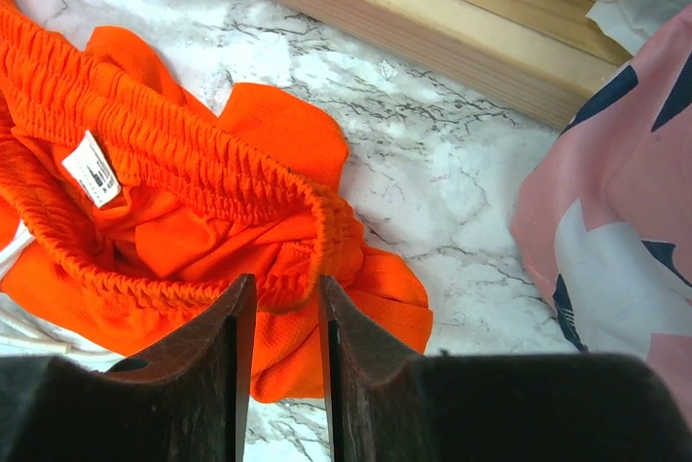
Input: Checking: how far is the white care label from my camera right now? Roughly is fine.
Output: 203 millimetres.
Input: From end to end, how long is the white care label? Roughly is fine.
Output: 30 millimetres.
